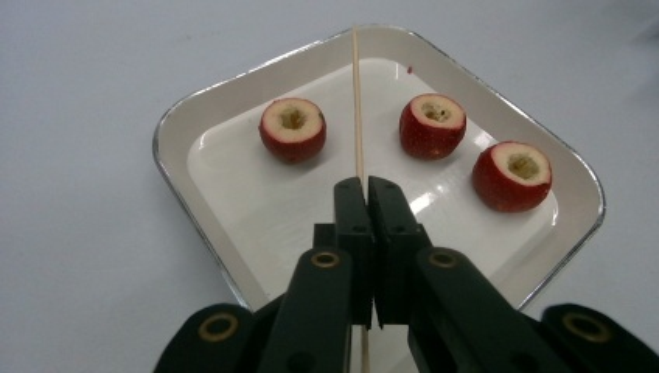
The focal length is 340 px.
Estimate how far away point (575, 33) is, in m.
0.234
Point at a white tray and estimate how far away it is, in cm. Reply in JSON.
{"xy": [255, 199], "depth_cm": 14.5}
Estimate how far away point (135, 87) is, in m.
0.179
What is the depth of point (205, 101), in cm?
15.6
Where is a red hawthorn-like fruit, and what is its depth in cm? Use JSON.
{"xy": [512, 174], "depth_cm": 13.6}
